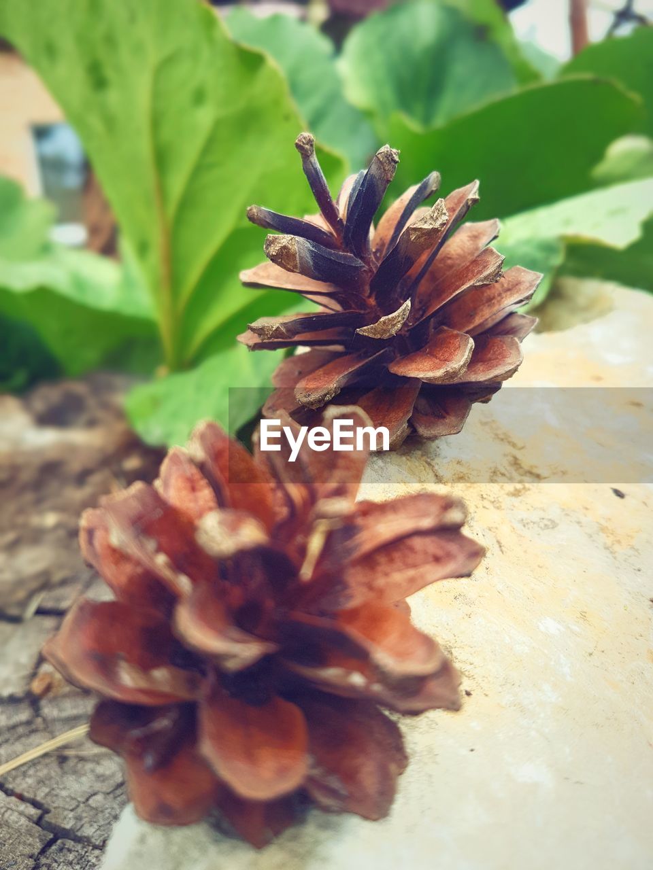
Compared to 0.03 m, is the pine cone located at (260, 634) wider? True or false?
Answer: True.
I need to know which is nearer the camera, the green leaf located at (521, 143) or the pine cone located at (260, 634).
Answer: pine cone
